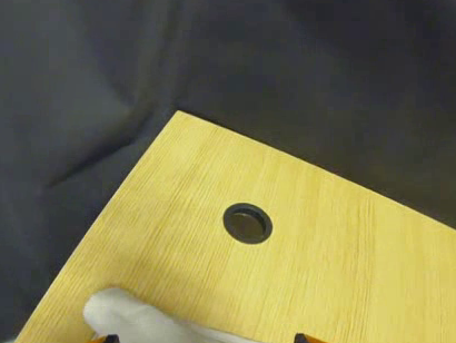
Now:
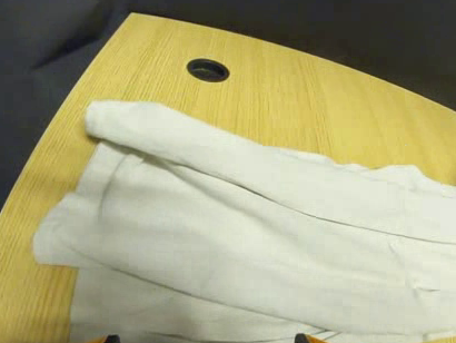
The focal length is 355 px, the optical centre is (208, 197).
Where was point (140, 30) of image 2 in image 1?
[184, 141]
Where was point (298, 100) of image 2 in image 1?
[345, 270]
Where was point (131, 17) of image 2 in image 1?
[176, 117]
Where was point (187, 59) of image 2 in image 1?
[227, 202]
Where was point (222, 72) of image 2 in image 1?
[265, 226]
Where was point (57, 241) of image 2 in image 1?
out of view
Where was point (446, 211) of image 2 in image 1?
out of view
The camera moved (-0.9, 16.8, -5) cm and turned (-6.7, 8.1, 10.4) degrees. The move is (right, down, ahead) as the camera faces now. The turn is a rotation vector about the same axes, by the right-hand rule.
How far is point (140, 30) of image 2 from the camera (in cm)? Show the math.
Match in image 1: (184, 141)
Lens distortion: too large to triangulate
Depth by eye: about 48.3 cm
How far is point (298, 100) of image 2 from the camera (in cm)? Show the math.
Match in image 1: (345, 270)
Lens distortion: too large to triangulate
Depth by eye: about 44.1 cm
